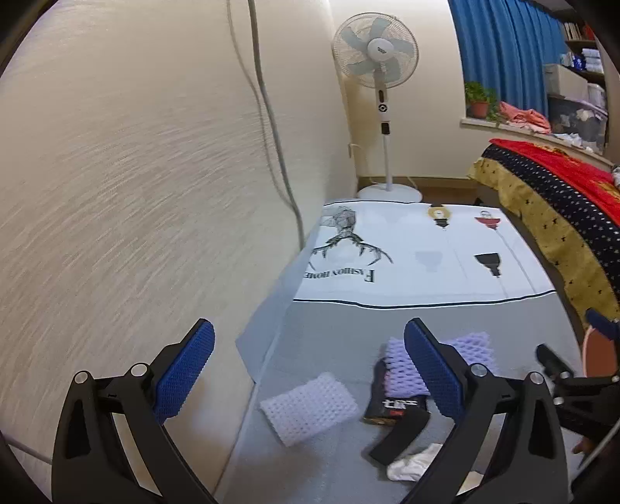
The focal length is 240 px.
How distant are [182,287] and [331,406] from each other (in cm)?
19.3

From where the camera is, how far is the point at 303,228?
448 millimetres

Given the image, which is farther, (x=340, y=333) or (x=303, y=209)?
(x=303, y=209)

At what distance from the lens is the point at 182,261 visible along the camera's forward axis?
0.525ft

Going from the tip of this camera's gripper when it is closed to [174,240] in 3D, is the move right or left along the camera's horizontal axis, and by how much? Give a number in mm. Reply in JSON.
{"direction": "left", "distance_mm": 98}

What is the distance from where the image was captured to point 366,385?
241 millimetres

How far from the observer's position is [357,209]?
0.569 meters

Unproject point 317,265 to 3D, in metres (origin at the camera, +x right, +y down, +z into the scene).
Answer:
(0.012, 0.024, 0.441)

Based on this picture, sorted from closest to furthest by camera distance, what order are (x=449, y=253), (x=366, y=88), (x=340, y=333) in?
(x=340, y=333) < (x=449, y=253) < (x=366, y=88)

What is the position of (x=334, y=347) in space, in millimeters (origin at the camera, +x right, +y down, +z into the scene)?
(31, 122, 291)

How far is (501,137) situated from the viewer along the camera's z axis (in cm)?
111.0

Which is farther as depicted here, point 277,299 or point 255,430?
point 277,299

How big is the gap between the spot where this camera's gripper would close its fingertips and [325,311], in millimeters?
220

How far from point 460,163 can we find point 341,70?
1005mm

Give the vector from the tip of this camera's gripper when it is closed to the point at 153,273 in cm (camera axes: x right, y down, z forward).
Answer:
(-10.4, -2.1, 0.2)

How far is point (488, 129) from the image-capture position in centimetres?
111.4

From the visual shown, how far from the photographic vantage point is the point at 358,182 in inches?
60.44

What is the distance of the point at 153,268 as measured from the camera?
133mm

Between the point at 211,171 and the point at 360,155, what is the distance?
4.757 ft

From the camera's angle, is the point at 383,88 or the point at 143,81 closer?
the point at 143,81

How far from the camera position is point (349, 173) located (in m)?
1.176

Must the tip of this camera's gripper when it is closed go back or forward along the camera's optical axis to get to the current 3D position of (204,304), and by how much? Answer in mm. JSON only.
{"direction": "forward", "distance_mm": 53}

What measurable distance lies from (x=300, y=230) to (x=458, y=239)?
326 mm

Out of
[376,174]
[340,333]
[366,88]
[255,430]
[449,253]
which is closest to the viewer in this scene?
[255,430]

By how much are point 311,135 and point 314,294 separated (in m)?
0.353

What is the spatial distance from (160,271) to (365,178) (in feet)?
5.148

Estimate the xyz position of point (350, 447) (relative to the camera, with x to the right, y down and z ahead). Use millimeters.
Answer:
(41, 199, 182)
